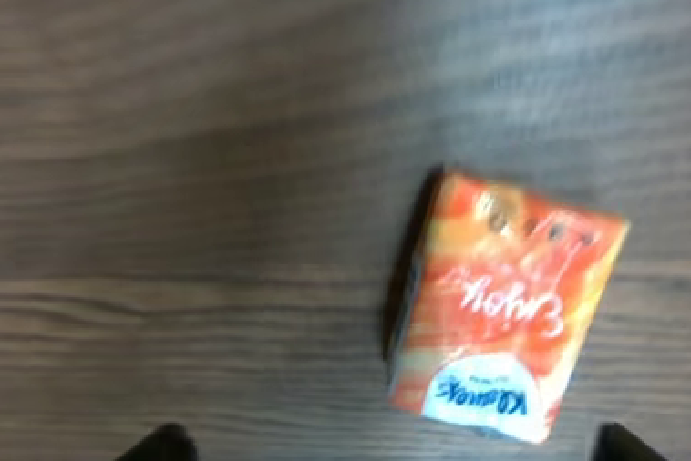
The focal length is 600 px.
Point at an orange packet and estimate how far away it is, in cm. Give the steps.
Pixel: (516, 252)
Opposite edges: (465, 424), (534, 196)
Apparent size = √((534 - 465)² + (424 - 196)²) = 238 px
True size ≈ 7.2 cm
Depth = focal length × true size / apparent size = 600 × 7.2 / 238 = 18.2 cm
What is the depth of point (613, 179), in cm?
18.6
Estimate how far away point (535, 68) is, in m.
0.18
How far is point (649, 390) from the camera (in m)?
0.21
